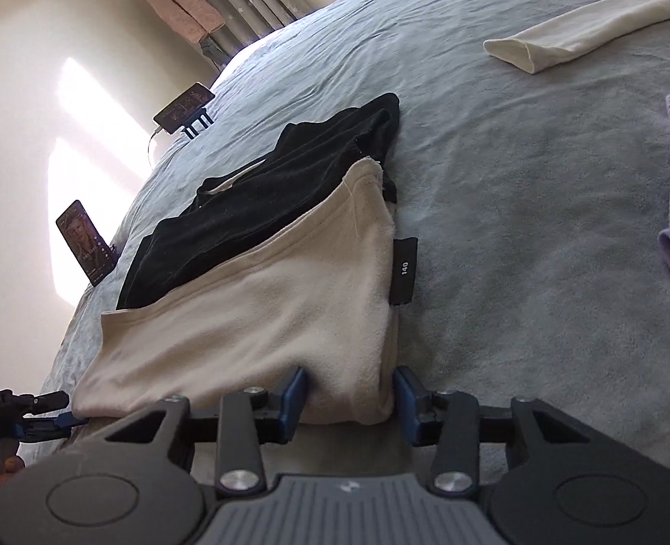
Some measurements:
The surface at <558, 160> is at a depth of 17 cm.
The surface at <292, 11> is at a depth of 193 cm.
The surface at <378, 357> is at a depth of 13 cm.
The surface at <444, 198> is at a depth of 20 cm.
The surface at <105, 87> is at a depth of 148 cm.
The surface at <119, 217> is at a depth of 142 cm.
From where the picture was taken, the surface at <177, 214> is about 52 cm away.
